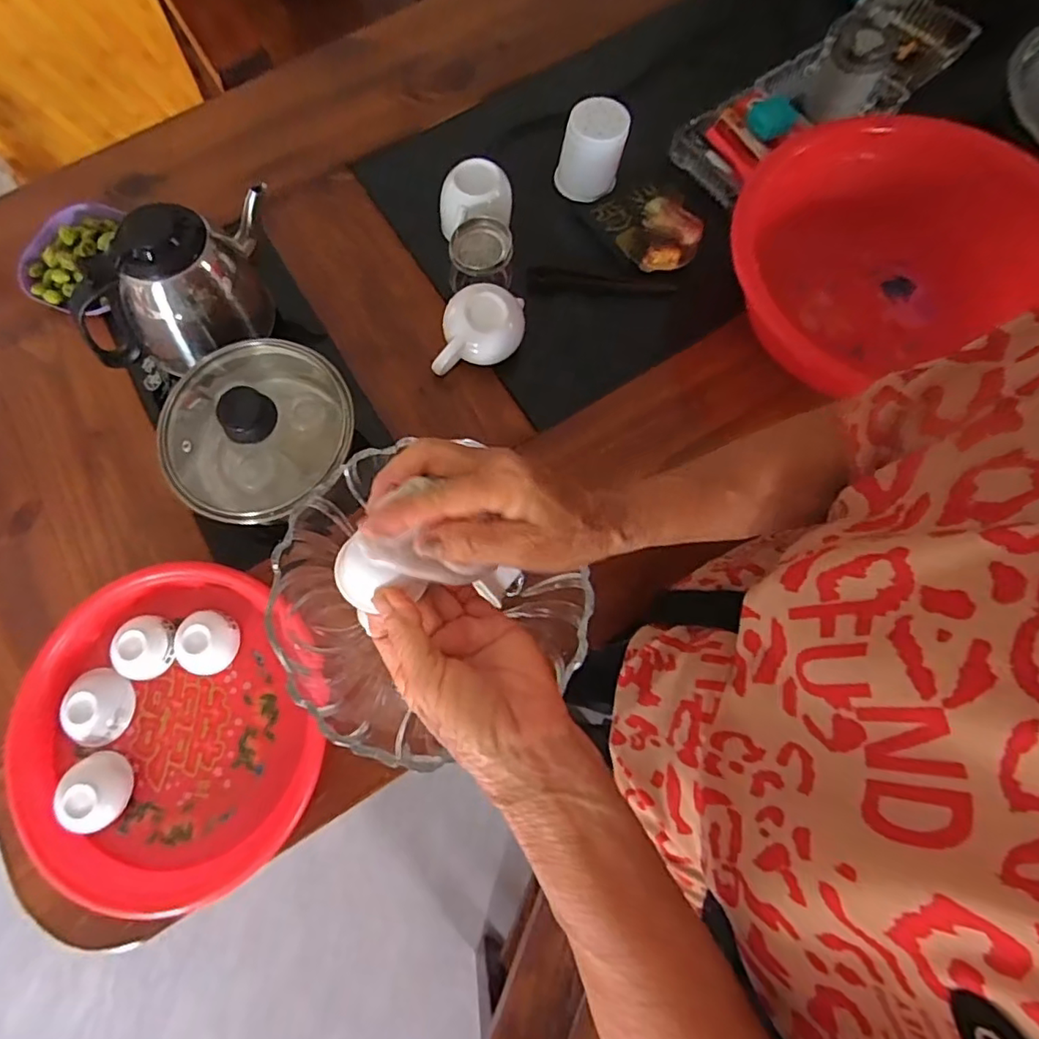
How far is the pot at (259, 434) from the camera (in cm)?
51.4
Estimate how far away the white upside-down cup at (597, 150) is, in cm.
63.5
